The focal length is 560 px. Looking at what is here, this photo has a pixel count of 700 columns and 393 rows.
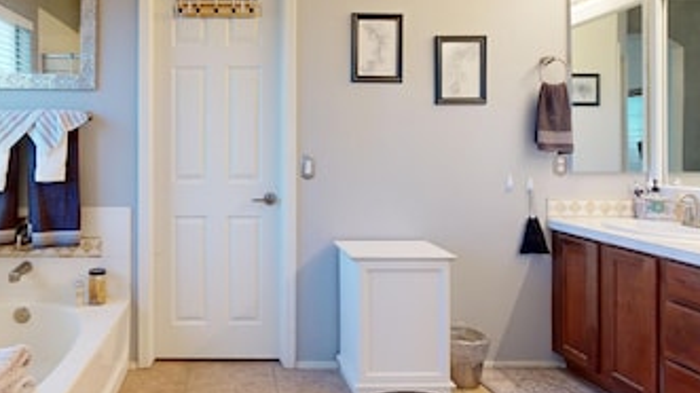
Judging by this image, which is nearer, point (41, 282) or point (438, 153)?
point (41, 282)

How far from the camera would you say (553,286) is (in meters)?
3.38

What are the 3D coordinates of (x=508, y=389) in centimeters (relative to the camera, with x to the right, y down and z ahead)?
(75, 96, 302)

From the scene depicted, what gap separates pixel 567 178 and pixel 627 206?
352mm

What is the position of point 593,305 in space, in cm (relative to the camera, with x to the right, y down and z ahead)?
(112, 53, 302)

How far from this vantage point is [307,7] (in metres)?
3.06

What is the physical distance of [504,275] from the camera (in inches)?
131

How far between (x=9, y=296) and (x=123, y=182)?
84cm

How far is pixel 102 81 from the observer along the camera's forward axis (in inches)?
111

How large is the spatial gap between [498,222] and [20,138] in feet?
8.53

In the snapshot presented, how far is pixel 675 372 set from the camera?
99.4 inches

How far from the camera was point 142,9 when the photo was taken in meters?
2.85

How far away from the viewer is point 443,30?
10.6ft

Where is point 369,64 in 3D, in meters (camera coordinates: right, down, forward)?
(0.07, -0.71, 3.13)

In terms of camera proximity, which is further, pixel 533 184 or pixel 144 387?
pixel 533 184

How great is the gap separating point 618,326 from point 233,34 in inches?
93.0

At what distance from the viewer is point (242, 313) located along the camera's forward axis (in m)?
3.12

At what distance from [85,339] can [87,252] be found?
0.67 m

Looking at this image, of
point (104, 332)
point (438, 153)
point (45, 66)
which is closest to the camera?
point (104, 332)

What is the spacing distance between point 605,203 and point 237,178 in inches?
79.1

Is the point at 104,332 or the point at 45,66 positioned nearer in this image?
the point at 104,332

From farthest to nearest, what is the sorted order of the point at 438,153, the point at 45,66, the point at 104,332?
1. the point at 438,153
2. the point at 45,66
3. the point at 104,332

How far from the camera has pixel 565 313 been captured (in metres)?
3.27
